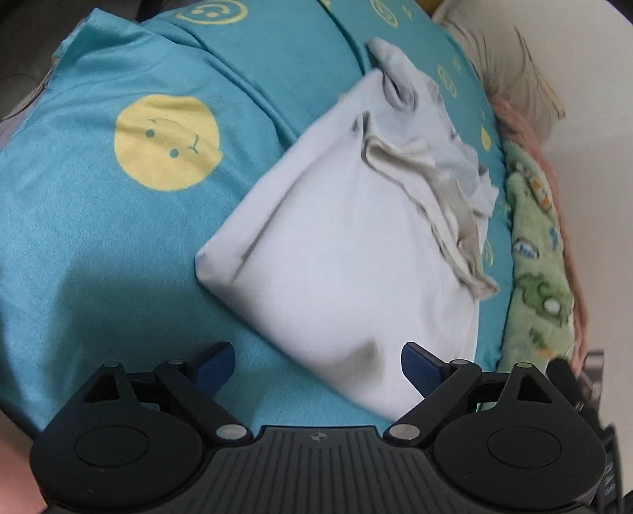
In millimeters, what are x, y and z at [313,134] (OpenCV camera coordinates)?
(-5, -99, 192)

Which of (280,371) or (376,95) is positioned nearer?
(280,371)

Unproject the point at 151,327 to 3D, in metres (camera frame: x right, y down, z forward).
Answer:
(-0.085, 0.026, 0.131)

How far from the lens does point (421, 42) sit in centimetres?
45.3

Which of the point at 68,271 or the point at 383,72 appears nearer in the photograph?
the point at 68,271

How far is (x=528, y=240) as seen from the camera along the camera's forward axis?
581mm

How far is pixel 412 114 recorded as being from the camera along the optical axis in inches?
11.09

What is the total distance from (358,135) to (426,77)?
0.253 meters

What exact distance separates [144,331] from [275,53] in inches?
9.52

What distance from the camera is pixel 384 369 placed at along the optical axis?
200 mm

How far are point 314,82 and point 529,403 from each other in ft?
0.899

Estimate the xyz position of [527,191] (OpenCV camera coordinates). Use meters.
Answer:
(0.538, -0.216, 0.607)

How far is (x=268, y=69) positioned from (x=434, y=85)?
0.935 ft

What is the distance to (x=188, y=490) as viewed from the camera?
40 mm

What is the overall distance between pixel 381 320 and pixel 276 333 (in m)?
0.078

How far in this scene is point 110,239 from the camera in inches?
4.82

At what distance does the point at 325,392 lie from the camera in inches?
7.56

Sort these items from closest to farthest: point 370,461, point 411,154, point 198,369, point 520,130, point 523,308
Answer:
point 370,461
point 198,369
point 411,154
point 523,308
point 520,130

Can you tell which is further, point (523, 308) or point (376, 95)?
point (523, 308)

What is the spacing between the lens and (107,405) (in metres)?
0.059

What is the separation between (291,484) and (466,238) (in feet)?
1.011

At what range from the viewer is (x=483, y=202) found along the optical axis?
39.6 centimetres

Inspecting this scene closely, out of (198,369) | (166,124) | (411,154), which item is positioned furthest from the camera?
(411,154)
